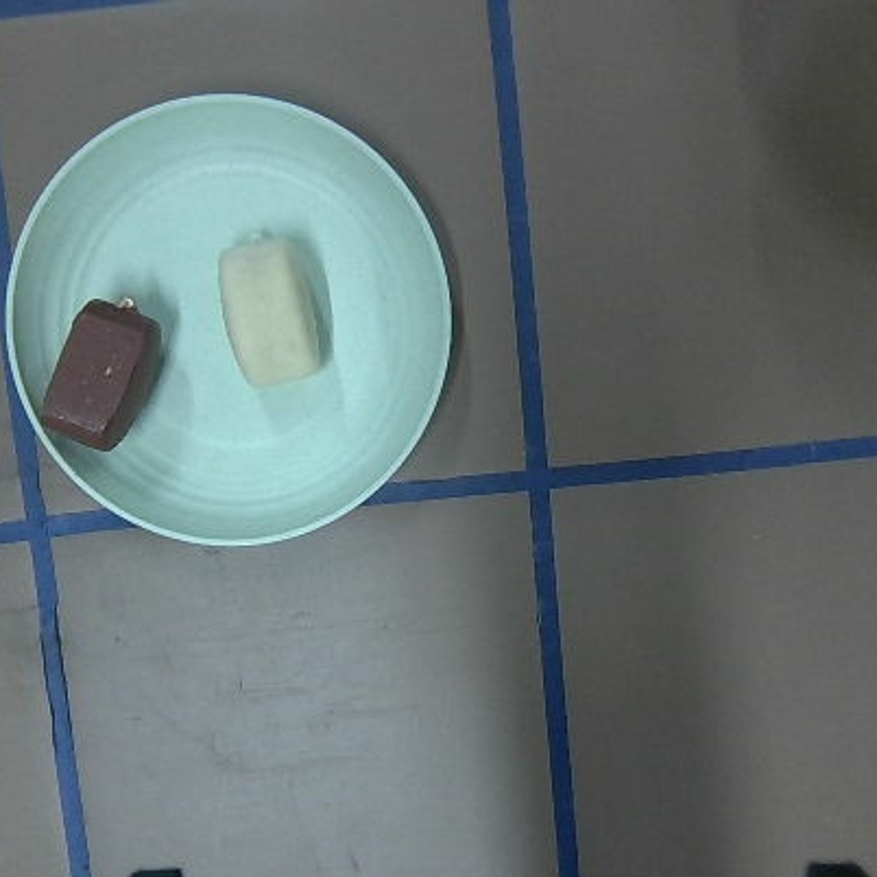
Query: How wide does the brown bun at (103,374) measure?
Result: 4.1 cm.
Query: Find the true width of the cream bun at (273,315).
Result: 3.9 cm.
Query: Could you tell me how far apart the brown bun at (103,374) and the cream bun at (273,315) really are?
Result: 7.8 cm.
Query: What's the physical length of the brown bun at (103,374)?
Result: 6.3 cm.
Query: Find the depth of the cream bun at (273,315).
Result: 43.3 cm.
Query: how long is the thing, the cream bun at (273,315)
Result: 6.7 cm.
